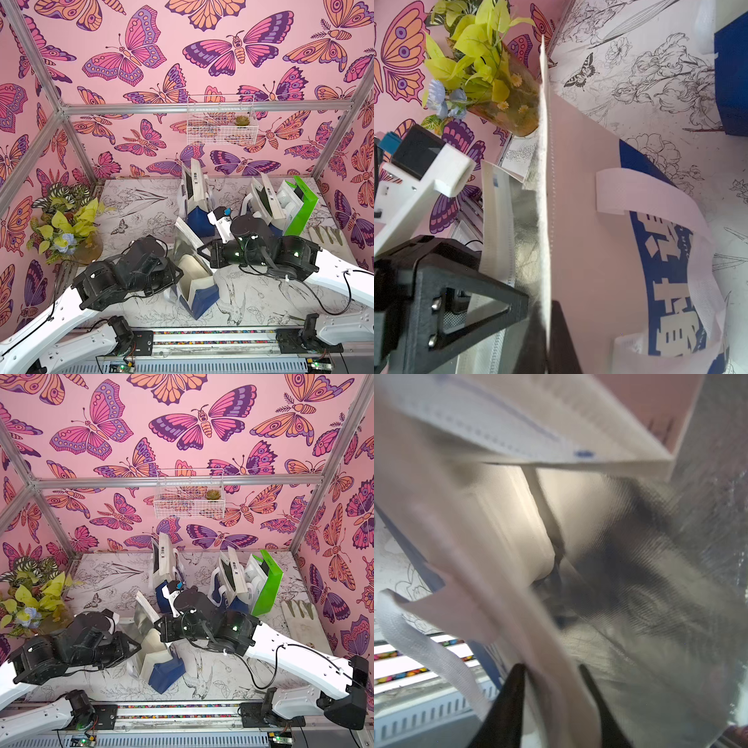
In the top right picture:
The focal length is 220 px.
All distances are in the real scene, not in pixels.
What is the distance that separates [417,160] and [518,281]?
0.367ft

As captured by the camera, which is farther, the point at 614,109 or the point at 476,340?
the point at 614,109

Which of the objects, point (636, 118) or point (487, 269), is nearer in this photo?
point (487, 269)

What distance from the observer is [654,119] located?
1.316 ft

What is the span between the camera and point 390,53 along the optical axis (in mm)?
443

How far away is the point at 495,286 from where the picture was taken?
0.15 meters

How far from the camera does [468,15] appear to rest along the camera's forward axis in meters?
0.38

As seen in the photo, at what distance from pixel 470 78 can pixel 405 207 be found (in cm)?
34.2

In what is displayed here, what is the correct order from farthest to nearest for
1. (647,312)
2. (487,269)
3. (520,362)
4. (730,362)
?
(730,362), (487,269), (647,312), (520,362)

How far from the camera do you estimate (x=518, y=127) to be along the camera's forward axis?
1.811ft

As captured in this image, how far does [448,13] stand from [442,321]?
480mm

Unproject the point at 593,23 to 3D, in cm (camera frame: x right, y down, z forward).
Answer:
(7.5, -36.1, 54.1)

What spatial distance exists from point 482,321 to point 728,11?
273 millimetres

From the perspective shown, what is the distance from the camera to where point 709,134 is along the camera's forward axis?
13.71 inches

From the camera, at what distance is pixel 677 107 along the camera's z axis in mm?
385

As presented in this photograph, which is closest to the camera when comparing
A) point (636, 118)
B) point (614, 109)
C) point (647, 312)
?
point (647, 312)

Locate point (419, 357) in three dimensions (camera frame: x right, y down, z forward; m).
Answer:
(-0.080, 0.089, 0.121)

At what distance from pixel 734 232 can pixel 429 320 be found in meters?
0.35

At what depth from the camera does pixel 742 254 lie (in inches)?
11.63

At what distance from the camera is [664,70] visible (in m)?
0.41

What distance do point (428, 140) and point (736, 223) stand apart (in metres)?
0.36

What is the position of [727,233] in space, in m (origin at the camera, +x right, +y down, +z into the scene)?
(0.215, 0.056, 0.309)

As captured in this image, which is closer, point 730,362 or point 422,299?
point 422,299
